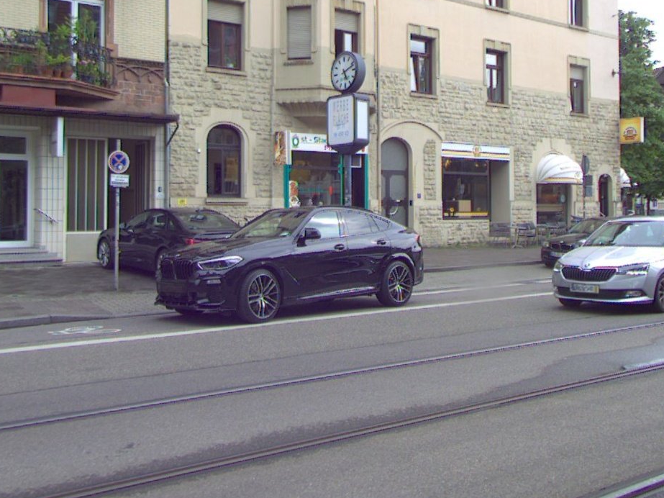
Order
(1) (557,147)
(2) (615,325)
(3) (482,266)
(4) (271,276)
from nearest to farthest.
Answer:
(2) (615,325)
(4) (271,276)
(3) (482,266)
(1) (557,147)

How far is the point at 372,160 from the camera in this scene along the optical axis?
22.9 meters

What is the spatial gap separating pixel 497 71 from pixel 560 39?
3.86 meters

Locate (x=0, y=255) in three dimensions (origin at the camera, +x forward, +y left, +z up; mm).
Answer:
(15527, 7397, -131)

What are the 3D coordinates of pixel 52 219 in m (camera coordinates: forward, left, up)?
(17.05, 6.85, 0.69)

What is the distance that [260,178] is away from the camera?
20.6 metres

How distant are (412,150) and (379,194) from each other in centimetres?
195

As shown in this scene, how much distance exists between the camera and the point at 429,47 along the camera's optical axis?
24.6 m

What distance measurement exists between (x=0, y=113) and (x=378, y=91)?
38.7 feet

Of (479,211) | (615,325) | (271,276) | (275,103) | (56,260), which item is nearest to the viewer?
(615,325)

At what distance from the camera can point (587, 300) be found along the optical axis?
11974mm

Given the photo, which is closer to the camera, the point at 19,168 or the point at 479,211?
the point at 19,168

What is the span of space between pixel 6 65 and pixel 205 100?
17.9 ft

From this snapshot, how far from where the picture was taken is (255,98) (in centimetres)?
2031

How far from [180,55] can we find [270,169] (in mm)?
4119

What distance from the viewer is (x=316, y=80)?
66.5 ft

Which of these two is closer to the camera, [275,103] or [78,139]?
[78,139]

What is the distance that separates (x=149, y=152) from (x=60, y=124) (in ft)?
7.95

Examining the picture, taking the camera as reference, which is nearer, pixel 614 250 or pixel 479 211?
pixel 614 250

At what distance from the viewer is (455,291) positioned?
44.9ft

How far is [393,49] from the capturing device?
76.9ft

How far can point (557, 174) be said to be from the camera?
27.4m

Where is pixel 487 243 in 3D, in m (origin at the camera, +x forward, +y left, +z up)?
(24.68, -5.31, 0.21)
